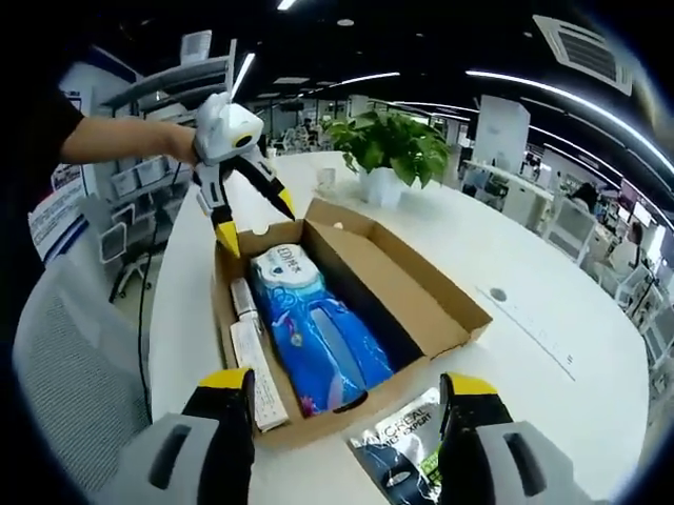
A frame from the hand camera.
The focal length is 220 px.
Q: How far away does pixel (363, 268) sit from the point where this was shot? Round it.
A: about 28 cm
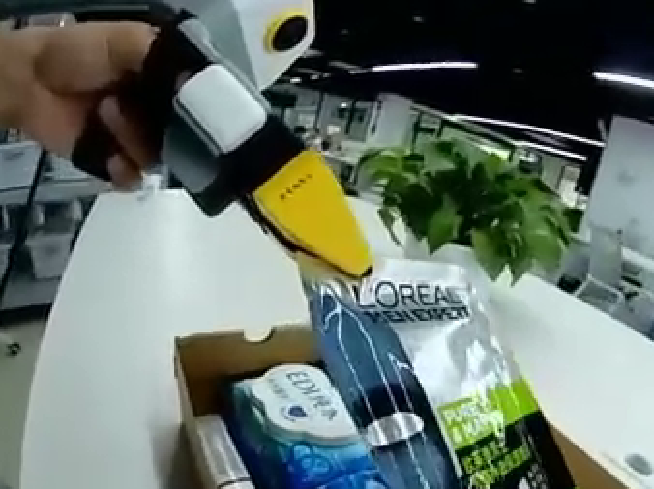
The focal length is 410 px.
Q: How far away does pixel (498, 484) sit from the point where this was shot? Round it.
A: about 12 cm
